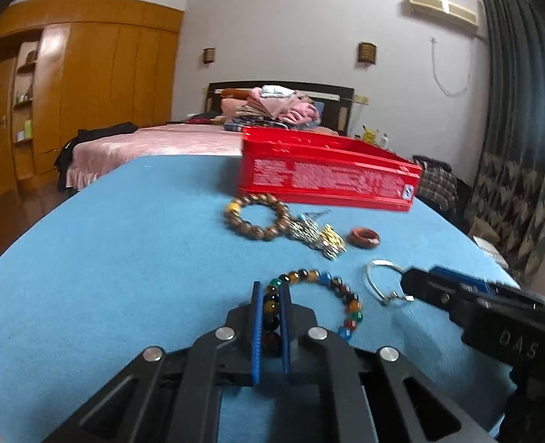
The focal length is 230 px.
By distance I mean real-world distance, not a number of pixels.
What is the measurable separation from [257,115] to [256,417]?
161.6 centimetres

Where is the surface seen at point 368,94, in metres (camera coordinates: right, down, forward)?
(1.014, -1.361, 2.063)

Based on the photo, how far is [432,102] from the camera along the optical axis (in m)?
1.750

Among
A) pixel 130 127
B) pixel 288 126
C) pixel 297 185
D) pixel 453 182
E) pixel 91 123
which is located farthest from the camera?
pixel 91 123

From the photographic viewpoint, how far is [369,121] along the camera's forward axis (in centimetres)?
217.3

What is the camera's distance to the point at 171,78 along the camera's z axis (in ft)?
9.940

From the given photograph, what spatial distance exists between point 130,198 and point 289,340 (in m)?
0.254

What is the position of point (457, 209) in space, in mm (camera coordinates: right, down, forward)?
(1841, -148, 1784)

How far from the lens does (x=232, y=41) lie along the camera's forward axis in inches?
96.59

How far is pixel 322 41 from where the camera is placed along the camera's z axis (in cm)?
201.6

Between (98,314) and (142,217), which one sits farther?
(142,217)

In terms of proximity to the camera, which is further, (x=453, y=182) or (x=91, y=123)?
(x=91, y=123)

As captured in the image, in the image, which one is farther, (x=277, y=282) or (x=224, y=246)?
(x=224, y=246)

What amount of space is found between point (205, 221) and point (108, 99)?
3.373 meters

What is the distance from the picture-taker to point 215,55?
2.641 metres

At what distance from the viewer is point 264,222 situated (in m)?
0.218

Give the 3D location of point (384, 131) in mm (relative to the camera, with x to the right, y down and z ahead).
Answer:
(1180, -966, 2130)

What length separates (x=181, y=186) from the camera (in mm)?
293

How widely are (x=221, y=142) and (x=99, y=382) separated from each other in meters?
1.054

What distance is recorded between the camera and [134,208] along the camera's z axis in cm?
21.9

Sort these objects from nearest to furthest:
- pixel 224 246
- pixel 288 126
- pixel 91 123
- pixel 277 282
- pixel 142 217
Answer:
1. pixel 277 282
2. pixel 224 246
3. pixel 142 217
4. pixel 288 126
5. pixel 91 123

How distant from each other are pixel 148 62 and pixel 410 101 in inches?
138.70
